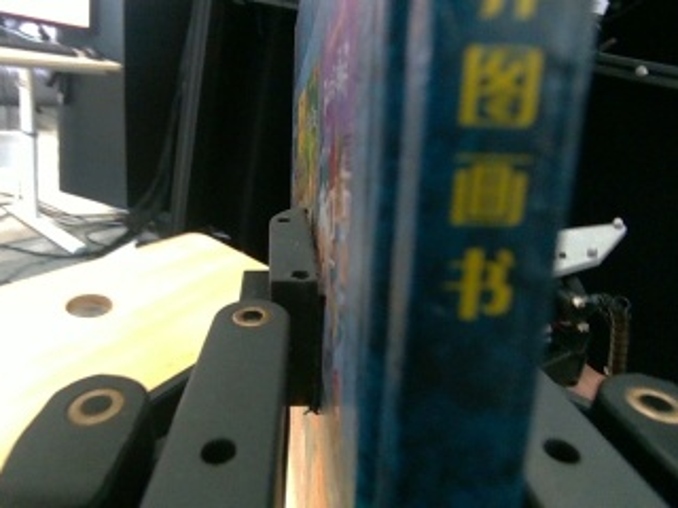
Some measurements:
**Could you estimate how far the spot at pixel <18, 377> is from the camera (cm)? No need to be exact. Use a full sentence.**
The distance from the camera to the spot at pixel <18, 377> is 36 centimeters.

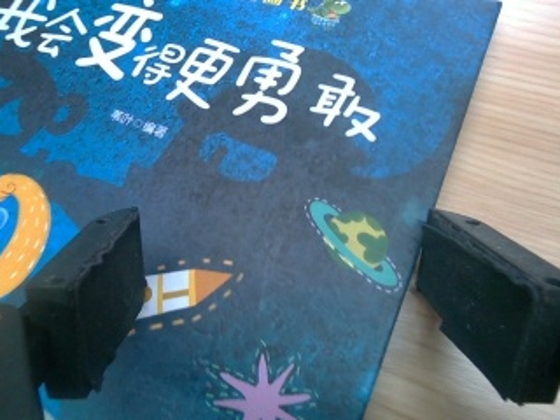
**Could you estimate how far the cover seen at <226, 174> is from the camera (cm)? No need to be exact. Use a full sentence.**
The distance from the camera to the cover seen at <226, 174> is 12 centimeters.

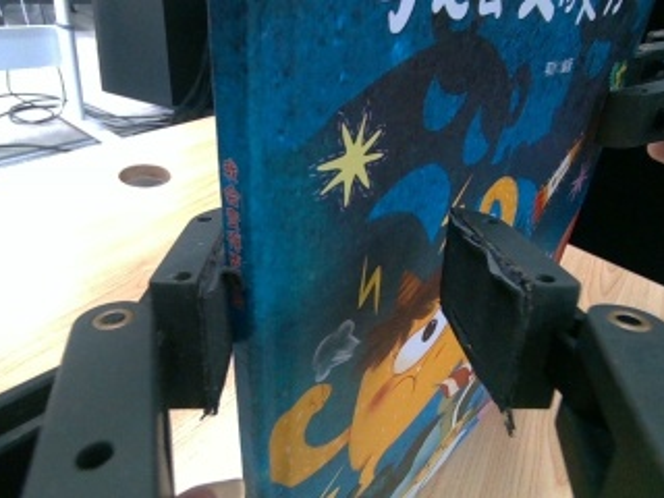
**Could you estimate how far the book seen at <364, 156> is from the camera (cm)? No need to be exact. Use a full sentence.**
The distance from the camera to the book seen at <364, 156> is 8 centimeters.

